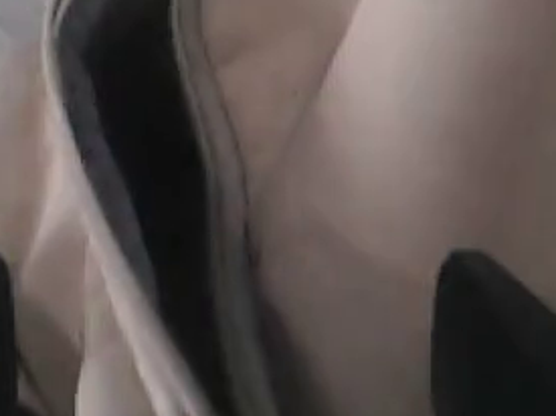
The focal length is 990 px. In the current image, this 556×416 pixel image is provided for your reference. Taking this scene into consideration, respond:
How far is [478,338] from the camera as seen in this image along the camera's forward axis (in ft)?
0.351

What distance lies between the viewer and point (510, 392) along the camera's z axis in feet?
0.326

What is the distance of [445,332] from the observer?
0.119 meters

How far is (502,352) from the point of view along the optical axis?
3.97 inches
